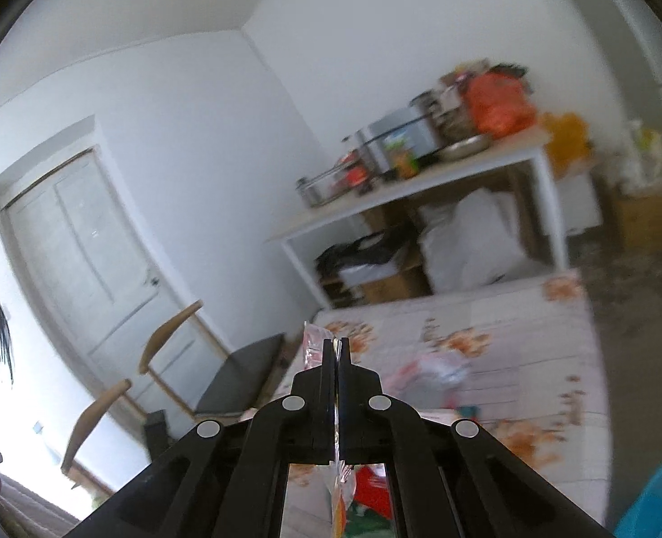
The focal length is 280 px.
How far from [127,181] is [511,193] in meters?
2.127

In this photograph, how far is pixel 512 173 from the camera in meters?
1.159

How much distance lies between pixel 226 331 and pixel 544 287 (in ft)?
5.393

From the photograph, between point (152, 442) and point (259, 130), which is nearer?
point (152, 442)

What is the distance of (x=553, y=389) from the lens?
0.856 ft

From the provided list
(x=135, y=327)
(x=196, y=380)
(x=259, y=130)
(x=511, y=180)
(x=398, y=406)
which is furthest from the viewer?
(x=259, y=130)

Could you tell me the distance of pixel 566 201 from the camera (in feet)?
3.425

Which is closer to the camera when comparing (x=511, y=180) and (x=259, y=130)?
(x=511, y=180)

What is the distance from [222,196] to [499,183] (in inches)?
67.44

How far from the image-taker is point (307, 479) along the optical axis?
1.154 ft

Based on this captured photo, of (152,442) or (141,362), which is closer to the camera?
(152,442)

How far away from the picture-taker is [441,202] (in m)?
1.476

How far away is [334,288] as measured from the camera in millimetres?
1625

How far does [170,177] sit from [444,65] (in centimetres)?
200.8

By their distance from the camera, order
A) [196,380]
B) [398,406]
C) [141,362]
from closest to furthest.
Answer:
[398,406], [141,362], [196,380]

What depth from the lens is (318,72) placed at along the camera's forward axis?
78.13 inches

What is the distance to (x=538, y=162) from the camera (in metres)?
0.530

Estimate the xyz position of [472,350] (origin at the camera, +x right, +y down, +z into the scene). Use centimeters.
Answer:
(24.7, 14.1, 42.5)

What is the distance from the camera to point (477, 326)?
46.6 cm

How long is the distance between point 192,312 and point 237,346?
61.6 centimetres

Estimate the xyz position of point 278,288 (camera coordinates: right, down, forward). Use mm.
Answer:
(-370, 134, 1930)

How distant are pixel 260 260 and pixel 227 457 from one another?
1.869 meters

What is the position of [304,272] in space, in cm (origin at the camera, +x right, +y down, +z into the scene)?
(-13.3, 1.5, 137.4)
